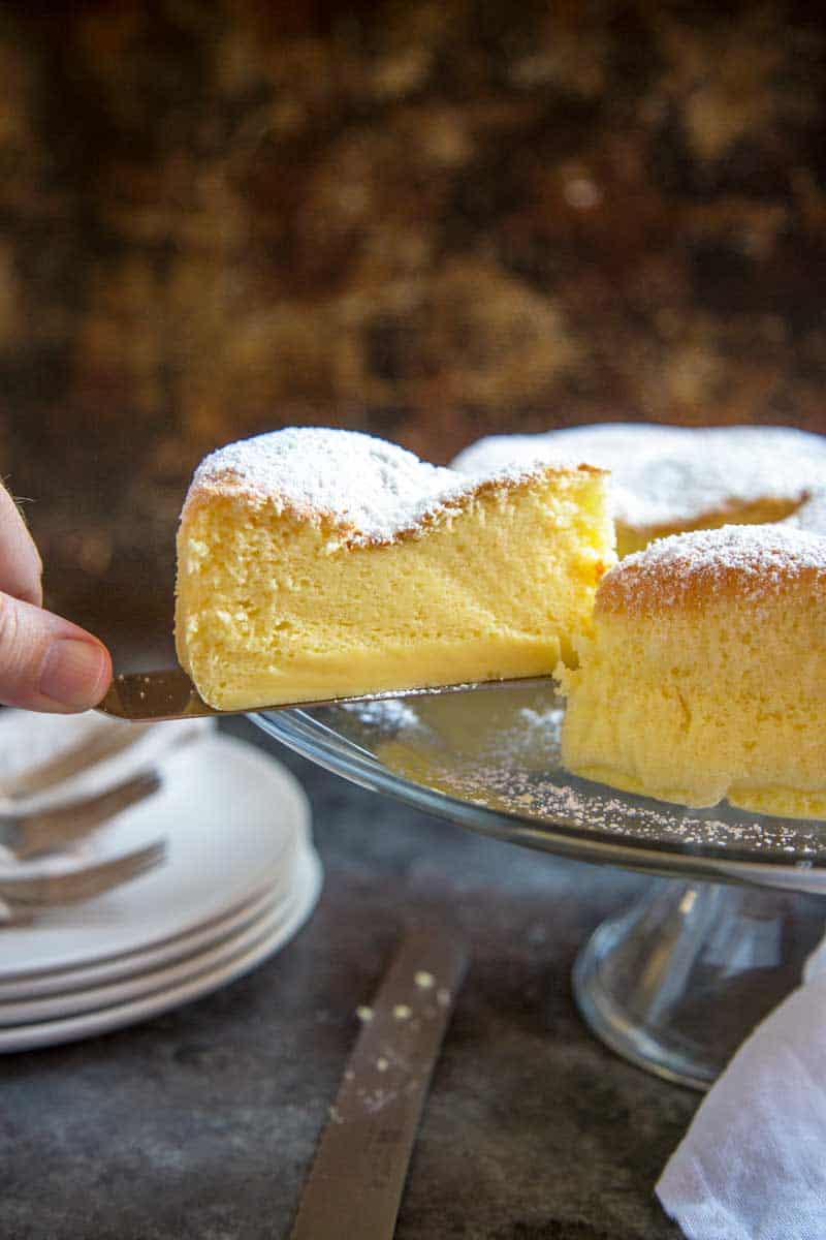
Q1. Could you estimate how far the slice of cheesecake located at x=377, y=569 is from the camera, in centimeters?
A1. The camera is 41.5 cm from the slice of cheesecake located at x=377, y=569.

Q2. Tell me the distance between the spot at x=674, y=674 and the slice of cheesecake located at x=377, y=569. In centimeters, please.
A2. Roughly 7.3 cm.

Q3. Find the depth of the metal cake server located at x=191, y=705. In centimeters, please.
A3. The metal cake server located at x=191, y=705 sits about 40.3 cm away.

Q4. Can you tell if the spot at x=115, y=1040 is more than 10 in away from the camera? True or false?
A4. true

